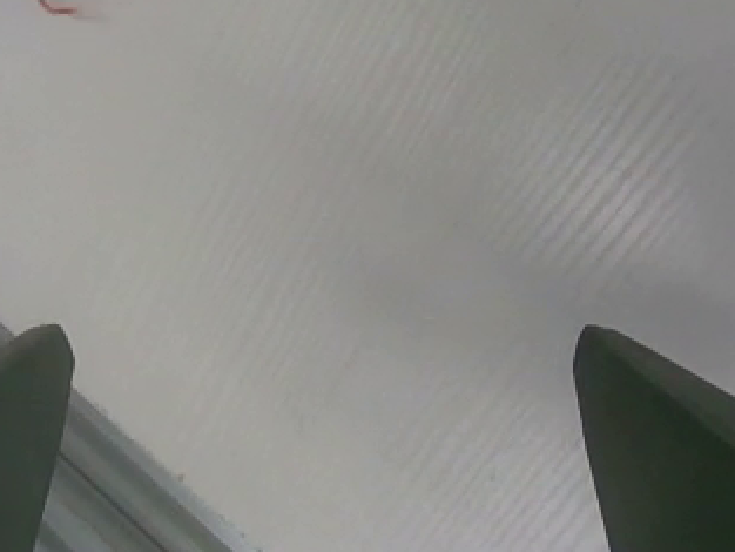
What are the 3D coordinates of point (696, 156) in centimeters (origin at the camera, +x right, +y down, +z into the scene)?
(8.8, -3.2, 24.8)

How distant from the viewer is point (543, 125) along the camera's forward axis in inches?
10.31

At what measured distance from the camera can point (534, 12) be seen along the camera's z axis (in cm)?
26.1

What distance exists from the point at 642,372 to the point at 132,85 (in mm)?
230

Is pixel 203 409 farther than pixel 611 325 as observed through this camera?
Yes

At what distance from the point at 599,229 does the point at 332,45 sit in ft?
0.324

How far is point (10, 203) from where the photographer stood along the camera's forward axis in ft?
1.081

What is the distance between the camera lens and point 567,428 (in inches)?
10.41

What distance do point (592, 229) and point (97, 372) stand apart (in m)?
0.176

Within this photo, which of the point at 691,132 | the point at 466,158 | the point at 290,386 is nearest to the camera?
the point at 691,132

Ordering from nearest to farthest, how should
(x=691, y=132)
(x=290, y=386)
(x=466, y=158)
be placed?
1. (x=691, y=132)
2. (x=466, y=158)
3. (x=290, y=386)

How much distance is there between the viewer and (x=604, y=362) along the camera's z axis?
142mm

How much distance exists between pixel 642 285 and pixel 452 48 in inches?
3.43

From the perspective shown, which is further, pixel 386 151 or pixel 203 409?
pixel 203 409

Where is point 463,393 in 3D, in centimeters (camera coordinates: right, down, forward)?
(2.8, 3.5, 27.4)

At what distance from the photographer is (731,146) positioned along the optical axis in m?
0.245

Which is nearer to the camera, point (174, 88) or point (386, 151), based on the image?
point (386, 151)

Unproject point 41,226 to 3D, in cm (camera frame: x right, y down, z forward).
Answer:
(-11.8, -1.8, 32.5)

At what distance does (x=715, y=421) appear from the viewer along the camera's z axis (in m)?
0.107

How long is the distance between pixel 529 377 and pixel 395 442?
4.6cm

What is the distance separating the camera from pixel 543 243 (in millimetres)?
264

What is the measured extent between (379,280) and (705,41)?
0.372ft

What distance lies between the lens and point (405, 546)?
0.930 ft
